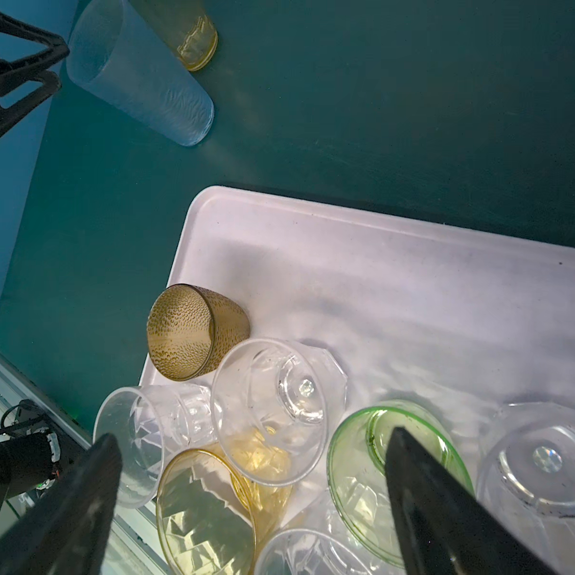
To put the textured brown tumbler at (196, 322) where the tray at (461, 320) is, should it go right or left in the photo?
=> right
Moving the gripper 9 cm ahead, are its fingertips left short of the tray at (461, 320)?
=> yes
